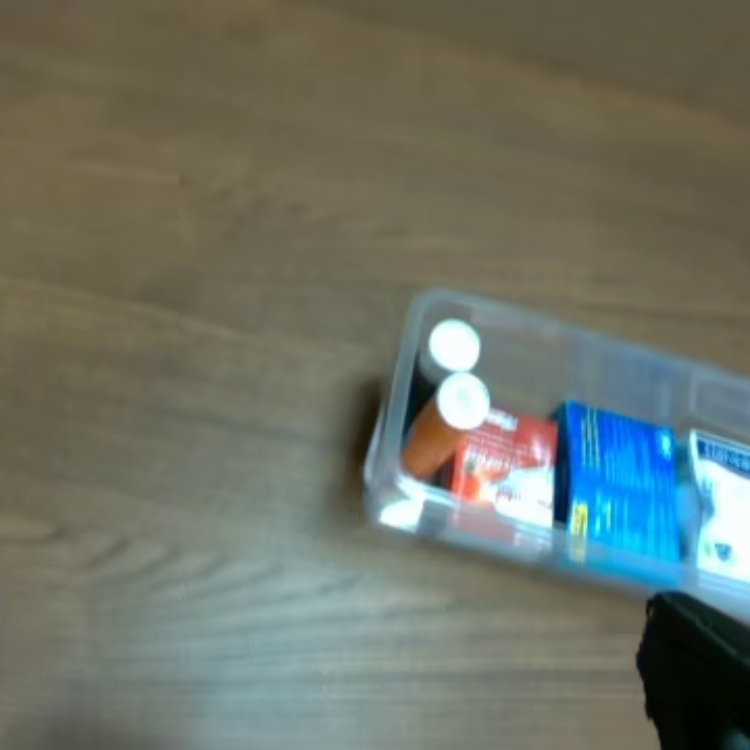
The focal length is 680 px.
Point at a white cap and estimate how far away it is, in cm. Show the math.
Location: (463, 392)
Edges: (462, 373), (462, 430)
Size in pixels = 430 - 373 = 57 px
Real size: about 3.1 cm
Depth = focal length * real size / size in pixels = 680 * 3.1 / 57 = 37.0 cm
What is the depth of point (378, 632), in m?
0.41
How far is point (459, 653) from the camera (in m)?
0.42
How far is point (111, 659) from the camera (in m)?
0.38
